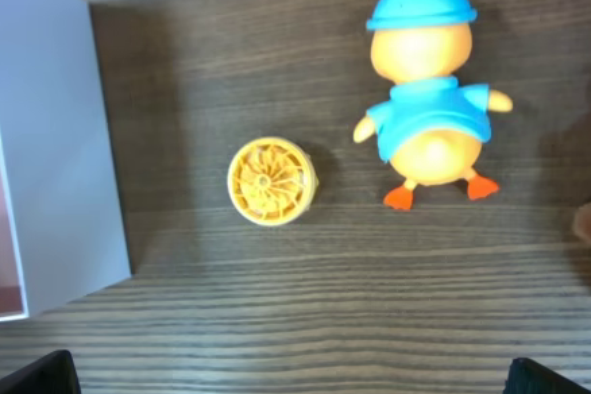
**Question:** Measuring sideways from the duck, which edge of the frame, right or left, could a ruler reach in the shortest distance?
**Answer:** Right.

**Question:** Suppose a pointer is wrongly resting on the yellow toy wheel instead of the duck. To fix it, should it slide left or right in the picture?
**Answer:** Right.

